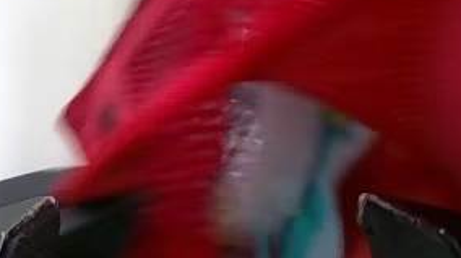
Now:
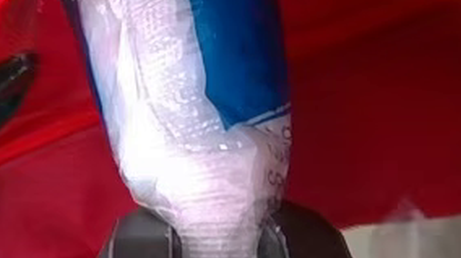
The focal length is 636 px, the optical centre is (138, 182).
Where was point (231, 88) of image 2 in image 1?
moved
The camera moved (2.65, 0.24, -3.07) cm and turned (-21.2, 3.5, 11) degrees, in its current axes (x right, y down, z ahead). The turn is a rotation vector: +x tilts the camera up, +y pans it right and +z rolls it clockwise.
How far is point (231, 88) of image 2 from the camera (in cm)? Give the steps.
In image 1: it moved, so can't triangulate
Depth by eye ≈ 8.0 cm
